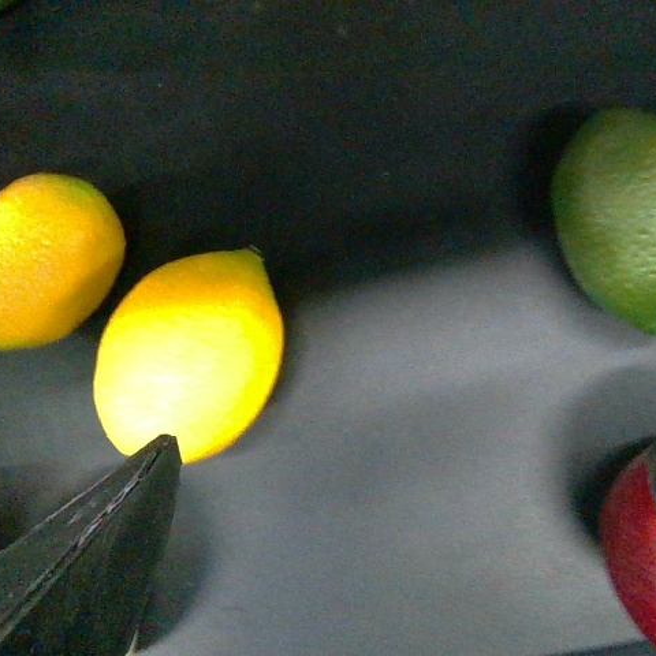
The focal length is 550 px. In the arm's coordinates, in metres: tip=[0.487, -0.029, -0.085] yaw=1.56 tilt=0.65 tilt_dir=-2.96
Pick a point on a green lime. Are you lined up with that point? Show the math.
Green lime: at (641, 220)
Where the gripper would land if it went straight down: (427, 423)
Error right in the picture: about 0.073 m
Error up in the picture: about 0.071 m
Picture right, in the arm's axes = (cos(yaw), sin(yaw)) = (cos(1.56), sin(1.56)) = (0.011, 1.000)
Picture up, in the arm's axes = (-sin(yaw), cos(yaw)) = (-1.000, 0.011)
Move = error right * picture right + error up * picture up = 0.073 * (0.011, 1.000) + 0.071 * (-1.000, 0.011) = (-0.070, 0.074) m
Goal = tip + move = (0.487, -0.029) + (-0.070, 0.074) = (0.417, 0.045) m
Distance to move = sqrt((-0.070)^2 + 0.074^2) = 0.102 m
Lined up (within 0.02 m)? 0.102 >= 0.02, so no
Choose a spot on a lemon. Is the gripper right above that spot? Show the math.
Lemon: at (189, 356)
Where the gripper would land if it went straight down: (427, 423)
Error right in the picture: about -0.079 m
Error up in the picture: about 0.024 m
Picture right, in the arm's axes = (cos(yaw), sin(yaw)) = (cos(1.56), sin(1.56)) = (0.011, 1.000)
Picture up, in the arm's axes = (-sin(yaw), cos(yaw)) = (-1.000, 0.011)
Move = error right * picture right + error up * picture up = -0.079 * (0.011, 1.000) + 0.024 * (-1.000, 0.011) = (-0.025, -0.079) m
Goal = tip + move = (0.487, -0.029) + (-0.025, -0.079) = (0.462, -0.108) m
Distance to move = sqrt((-0.025)^2 + (-0.079)^2) = 0.083 m
Lined up (within 0.02 m)? 0.083 >= 0.02, so no
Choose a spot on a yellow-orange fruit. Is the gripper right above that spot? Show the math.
Yellow-orange fruit: at (38, 261)
Where the gripper would land if it went straight down: (427, 423)
Error right in the picture: about -0.144 m
Error up in the picture: about 0.059 m
Picture right, in the arm's axes = (cos(yaw), sin(yaw)) = (cos(1.56), sin(1.56)) = (0.011, 1.000)
Picture up, in the arm's axes = (-sin(yaw), cos(yaw)) = (-1.000, 0.011)
Move = error right * picture right + error up * picture up = -0.144 * (0.011, 1.000) + 0.059 * (-1.000, 0.011) = (-0.061, -0.143) m
Goal = tip + move = (0.487, -0.029) + (-0.061, -0.143) = (0.426, -0.172) m
Distance to move = sqrt((-0.061)^2 + (-0.143)^2) = 0.155 m
Lined up (within 0.02 m)? 0.155 >= 0.02, so no
